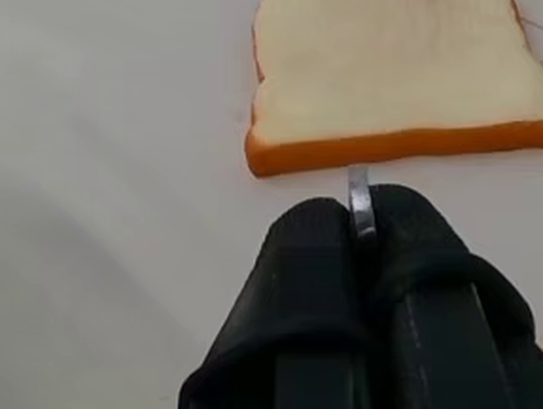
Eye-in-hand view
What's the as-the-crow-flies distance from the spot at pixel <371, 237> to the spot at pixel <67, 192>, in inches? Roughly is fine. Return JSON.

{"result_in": 8}

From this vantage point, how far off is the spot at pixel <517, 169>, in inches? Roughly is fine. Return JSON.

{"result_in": 10}

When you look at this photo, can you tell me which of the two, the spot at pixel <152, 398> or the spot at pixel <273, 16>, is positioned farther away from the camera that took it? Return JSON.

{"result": "spot at pixel <273, 16>"}

